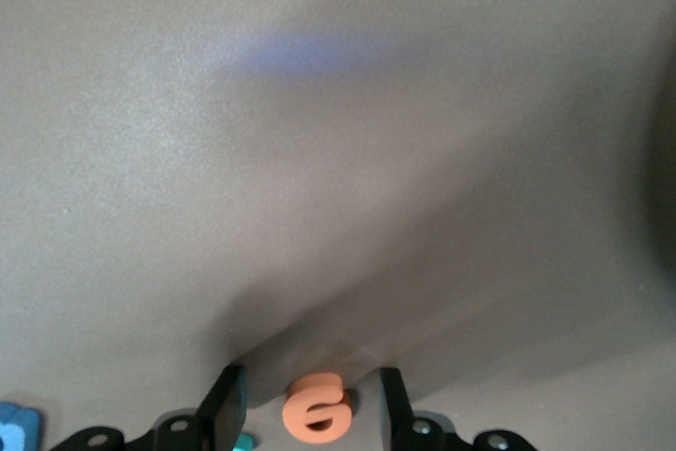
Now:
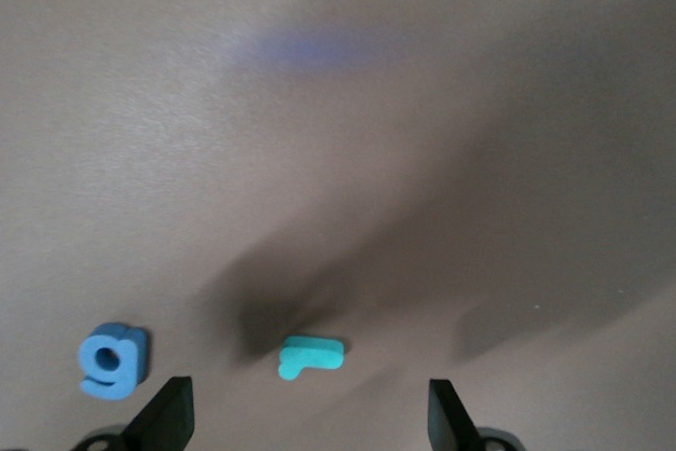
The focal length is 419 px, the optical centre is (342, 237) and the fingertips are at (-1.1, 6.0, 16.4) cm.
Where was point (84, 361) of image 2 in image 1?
out of view
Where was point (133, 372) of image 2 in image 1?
out of view
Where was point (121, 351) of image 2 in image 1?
[4, 436]
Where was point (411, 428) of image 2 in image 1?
out of view
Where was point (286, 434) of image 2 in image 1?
out of view
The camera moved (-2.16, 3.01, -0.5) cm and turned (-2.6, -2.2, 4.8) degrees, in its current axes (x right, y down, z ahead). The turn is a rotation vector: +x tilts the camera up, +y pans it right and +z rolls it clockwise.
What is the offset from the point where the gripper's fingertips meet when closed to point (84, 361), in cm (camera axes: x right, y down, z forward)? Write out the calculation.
Match in image 1: out of view, so can't triangulate
Depth: about 17.1 cm
Right of the camera: about -10.7 cm
Down from the camera: about 5.1 cm
From the fingertips = (right, down, depth) - fingertips = (-10.7, 5.1, 17.1) - (-1.1, 6.0, 16.4) = (-9.6, -0.9, 0.7) cm
Between the fingers? no
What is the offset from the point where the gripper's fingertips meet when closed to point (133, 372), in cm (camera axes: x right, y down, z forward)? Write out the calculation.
Match in image 1: out of view, so can't triangulate
Depth: about 17.3 cm
Right of the camera = (x - centre x) * depth / focal length = (133 - 342) * 17.3 / 419 = -8.6 cm
Down from the camera = (y - centre y) * depth / focal length = (372 - 237) * 17.3 / 419 = 5.6 cm
From the fingertips = (right, down, depth) - fingertips = (-8.6, 5.6, 17.3) - (-1.1, 6.0, 16.4) = (-7.5, -0.4, 0.9) cm
Between the fingers? no
